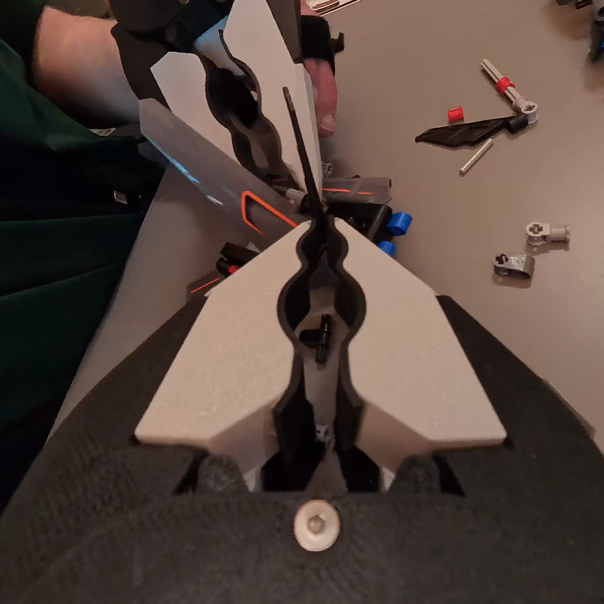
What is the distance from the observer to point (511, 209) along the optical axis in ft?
0.561

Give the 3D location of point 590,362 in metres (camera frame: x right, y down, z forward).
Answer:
(0.101, 0.020, 0.133)

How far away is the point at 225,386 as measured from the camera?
75mm

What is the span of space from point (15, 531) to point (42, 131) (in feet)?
1.007

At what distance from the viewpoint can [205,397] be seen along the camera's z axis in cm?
7.3

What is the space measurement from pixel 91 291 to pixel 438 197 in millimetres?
257

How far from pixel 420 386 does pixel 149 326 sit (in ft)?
0.771

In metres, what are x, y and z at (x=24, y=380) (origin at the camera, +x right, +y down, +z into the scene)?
(-0.184, 0.049, 0.275)

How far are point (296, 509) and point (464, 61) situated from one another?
275mm

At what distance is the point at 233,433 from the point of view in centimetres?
6.8

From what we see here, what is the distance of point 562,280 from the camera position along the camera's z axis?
0.148m

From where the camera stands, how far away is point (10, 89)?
0.848 ft

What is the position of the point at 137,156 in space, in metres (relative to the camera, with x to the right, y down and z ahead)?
(-0.153, -0.139, 0.356)

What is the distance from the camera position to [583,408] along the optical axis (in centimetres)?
13.0

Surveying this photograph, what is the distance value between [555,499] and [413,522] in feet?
0.075

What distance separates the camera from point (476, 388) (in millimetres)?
73

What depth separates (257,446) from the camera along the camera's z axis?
2.88 inches
